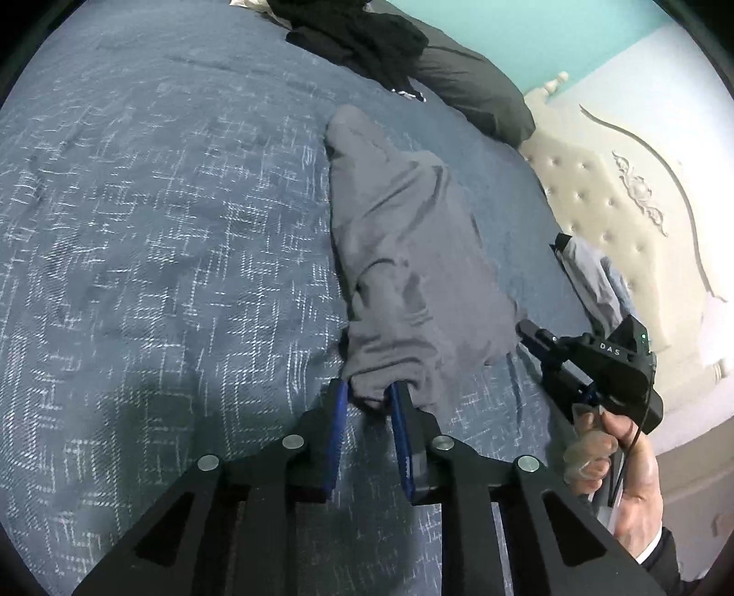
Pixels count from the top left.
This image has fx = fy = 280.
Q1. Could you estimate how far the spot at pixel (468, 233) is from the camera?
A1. 27.4 centimeters

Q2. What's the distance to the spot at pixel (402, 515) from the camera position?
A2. 10.8 centimeters

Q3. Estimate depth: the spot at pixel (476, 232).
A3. 29.7 centimeters

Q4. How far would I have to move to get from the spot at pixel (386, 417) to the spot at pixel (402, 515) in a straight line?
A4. 5.2 centimeters

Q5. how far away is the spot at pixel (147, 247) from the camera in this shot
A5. 9.3 centimeters

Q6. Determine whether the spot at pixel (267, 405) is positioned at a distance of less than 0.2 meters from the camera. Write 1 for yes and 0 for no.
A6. 1

